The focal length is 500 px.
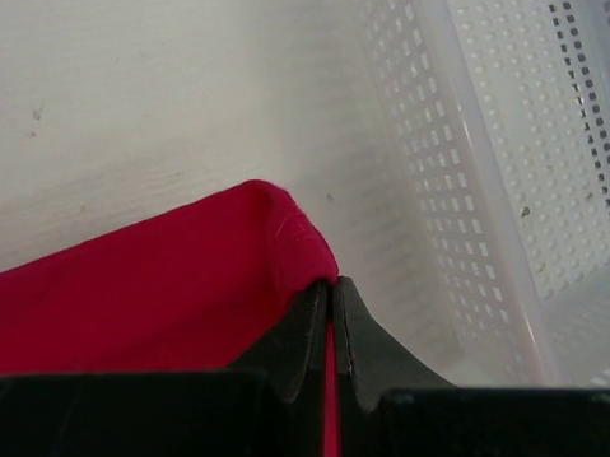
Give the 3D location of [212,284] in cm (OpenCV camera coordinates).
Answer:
(-3.8, 2.3, 20.7)

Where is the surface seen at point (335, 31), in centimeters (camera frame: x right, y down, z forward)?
(1.7, -10.9, 27.7)

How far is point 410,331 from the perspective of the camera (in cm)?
28.3

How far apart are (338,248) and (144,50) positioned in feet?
0.448

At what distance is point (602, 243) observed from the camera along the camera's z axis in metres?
0.343

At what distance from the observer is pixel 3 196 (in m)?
0.215

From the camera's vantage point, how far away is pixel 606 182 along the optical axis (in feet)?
1.141

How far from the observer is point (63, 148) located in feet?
0.737

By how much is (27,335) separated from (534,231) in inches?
11.30

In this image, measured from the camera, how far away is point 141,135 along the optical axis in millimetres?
237

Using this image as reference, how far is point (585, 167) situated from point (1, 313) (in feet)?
1.157

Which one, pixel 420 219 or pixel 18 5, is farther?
pixel 420 219

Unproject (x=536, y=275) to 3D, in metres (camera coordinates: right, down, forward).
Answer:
(0.151, 0.031, 0.318)

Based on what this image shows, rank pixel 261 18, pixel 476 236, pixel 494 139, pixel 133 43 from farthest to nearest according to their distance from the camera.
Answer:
pixel 494 139 > pixel 261 18 > pixel 133 43 > pixel 476 236

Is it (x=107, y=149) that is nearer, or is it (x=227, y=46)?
(x=107, y=149)

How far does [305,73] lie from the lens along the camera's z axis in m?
0.269

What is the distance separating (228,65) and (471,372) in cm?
22.2

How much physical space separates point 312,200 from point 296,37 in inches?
3.45

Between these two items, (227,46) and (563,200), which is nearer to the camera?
(227,46)

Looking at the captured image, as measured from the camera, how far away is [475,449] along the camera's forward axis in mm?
30

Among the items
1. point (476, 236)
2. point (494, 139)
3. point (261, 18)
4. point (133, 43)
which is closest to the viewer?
point (476, 236)

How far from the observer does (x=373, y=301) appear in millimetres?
276

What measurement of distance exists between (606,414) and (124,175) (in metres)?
0.229
